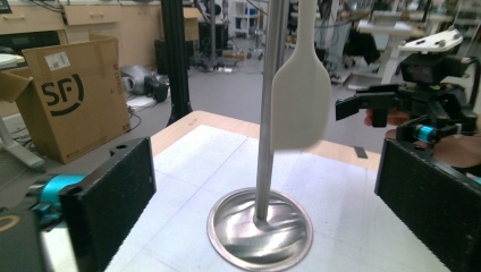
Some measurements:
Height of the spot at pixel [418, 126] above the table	6.8 inches.
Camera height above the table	11.0 inches.
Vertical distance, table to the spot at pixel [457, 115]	7.1 inches.
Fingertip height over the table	8.6 inches.
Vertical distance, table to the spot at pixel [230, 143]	0.0 inches.
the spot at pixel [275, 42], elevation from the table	9.7 inches.
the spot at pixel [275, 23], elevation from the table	10.3 inches.
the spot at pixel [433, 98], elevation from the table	7.4 inches.
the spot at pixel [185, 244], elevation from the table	0.0 inches.
